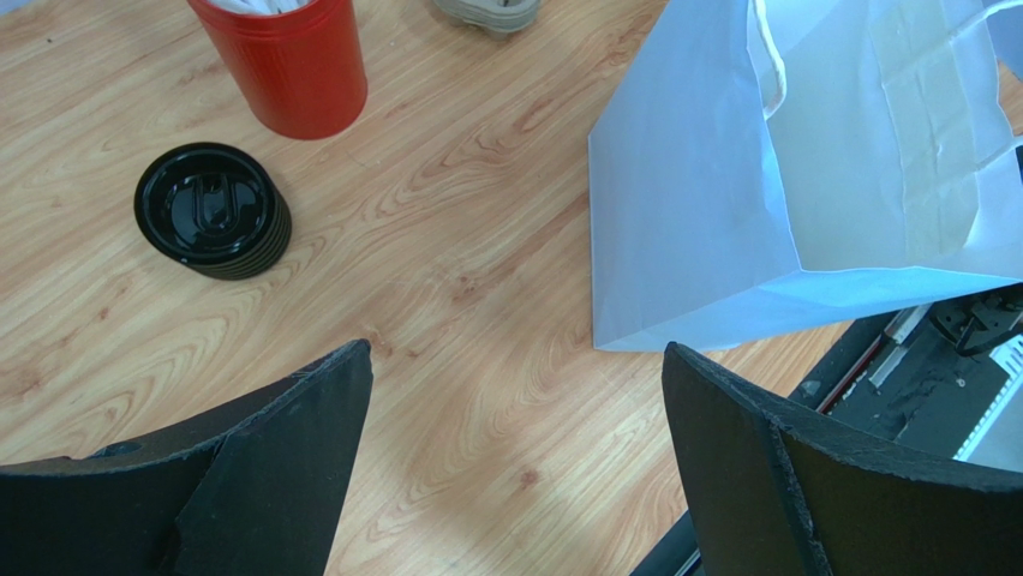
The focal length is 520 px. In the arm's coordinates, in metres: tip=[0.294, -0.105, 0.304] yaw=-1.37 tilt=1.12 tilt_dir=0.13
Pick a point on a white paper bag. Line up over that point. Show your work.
White paper bag: pixel (723, 234)
Where the gripper would land: (467, 397)
Error right in the picture ~ 0.111 m
Error up in the picture ~ 0.071 m
Picture right, in the arm's axes = (cos(yaw), sin(yaw)) = (cos(-1.37), sin(-1.37)) = (0.199, -0.980)
Picture up, in the arm's axes = (-sin(yaw), cos(yaw)) = (0.980, 0.199)
Move = error right * picture right + error up * picture up = 0.111 * (0.199, -0.980) + 0.071 * (0.980, 0.199) = (0.092, -0.095) m
New position = tip + move = (0.294, -0.105) + (0.092, -0.095) = (0.386, -0.200) m
Length of the move = sqrt(0.092**2 + (-0.095)**2) = 0.132 m
Lined up already (within 0.02 m)? 0.132 >= 0.02, so no
